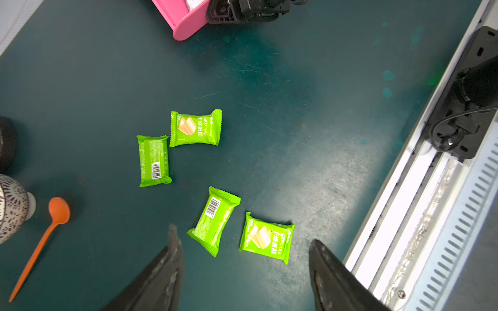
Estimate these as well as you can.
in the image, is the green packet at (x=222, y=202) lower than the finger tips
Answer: no
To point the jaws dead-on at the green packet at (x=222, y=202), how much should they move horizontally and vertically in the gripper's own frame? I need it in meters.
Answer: left: 0.036 / down: 0.094
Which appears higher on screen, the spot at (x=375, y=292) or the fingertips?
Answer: the fingertips
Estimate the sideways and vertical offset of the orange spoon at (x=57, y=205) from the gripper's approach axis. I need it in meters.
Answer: left: 0.300 / down: 0.111
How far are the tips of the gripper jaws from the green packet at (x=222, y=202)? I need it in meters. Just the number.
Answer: 0.170
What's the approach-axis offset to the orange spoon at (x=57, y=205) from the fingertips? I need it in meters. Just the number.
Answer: 0.148
